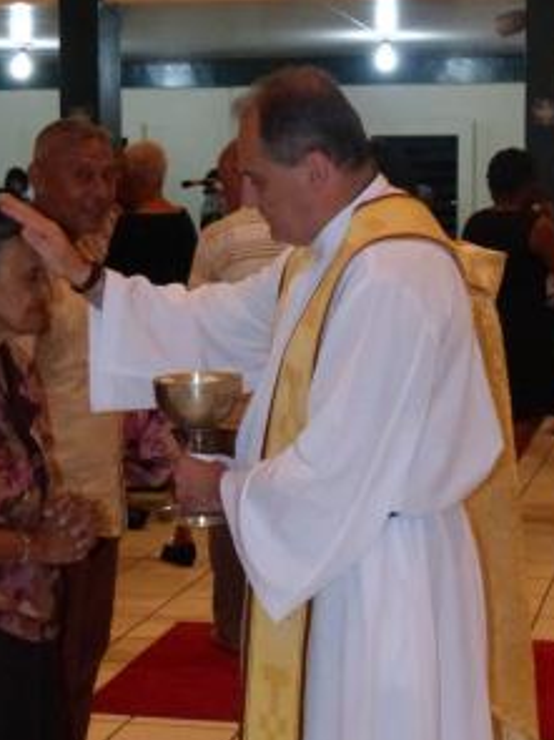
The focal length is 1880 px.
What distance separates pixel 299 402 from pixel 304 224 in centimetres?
29

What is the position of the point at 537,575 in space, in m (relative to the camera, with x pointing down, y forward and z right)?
(0.80, 7.32, 1.01)

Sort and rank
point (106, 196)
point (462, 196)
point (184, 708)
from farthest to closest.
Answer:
point (462, 196) > point (184, 708) > point (106, 196)

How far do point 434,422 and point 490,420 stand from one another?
136 millimetres

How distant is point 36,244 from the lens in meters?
3.20

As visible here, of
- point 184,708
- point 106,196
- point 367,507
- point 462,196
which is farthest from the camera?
point 462,196

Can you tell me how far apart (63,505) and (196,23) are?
1078 cm

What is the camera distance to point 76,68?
10.7 metres

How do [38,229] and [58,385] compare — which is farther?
[58,385]

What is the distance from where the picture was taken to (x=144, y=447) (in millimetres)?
6011

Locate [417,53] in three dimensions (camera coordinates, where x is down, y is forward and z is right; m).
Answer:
(-2.80, 16.77, 1.24)

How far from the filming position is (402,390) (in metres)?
2.88

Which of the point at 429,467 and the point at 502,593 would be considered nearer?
the point at 429,467

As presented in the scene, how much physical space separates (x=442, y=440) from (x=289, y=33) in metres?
12.3

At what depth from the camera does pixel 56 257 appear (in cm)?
322

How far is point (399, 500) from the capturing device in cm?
291

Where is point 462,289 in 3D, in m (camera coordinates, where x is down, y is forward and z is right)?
(-0.13, 3.01, 0.30)

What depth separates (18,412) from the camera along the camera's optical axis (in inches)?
128

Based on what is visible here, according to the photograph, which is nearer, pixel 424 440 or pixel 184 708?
pixel 424 440

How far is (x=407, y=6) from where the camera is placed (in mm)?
12458

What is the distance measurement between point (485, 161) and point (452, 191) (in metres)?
0.43

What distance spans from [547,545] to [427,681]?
4.99 metres

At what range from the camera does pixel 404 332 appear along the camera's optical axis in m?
2.89
